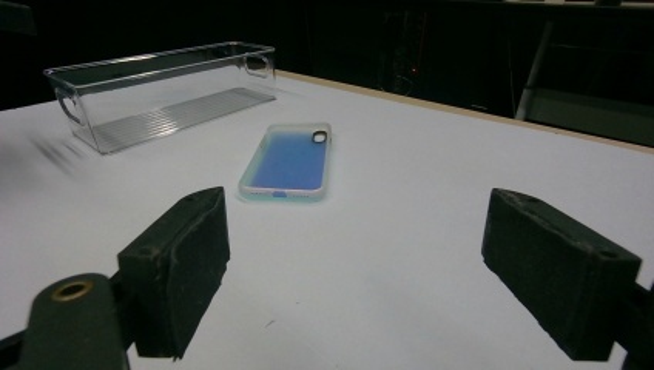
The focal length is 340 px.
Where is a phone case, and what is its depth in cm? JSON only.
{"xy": [284, 176], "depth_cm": 30.6}
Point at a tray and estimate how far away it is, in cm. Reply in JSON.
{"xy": [134, 97], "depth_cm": 35.2}
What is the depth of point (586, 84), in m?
1.497
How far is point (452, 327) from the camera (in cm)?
17.6
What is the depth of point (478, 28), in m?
1.497
